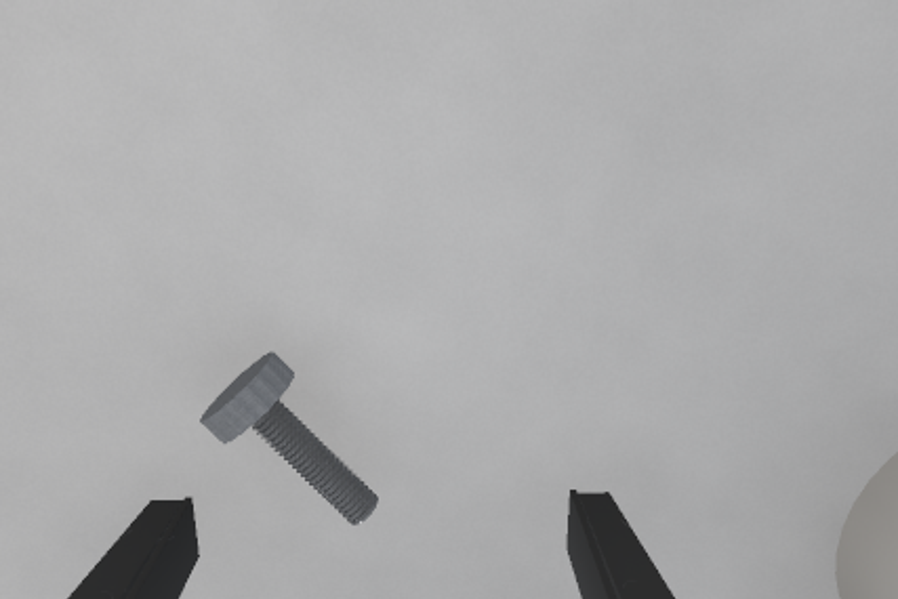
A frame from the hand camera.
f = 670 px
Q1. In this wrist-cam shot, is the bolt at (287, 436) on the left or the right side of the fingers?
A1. Easy: left.

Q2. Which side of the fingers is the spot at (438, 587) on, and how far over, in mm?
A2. Roughly 12 millimeters right for the spot at (438, 587).

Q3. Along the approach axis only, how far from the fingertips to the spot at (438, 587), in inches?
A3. 0.4 inches ahead.

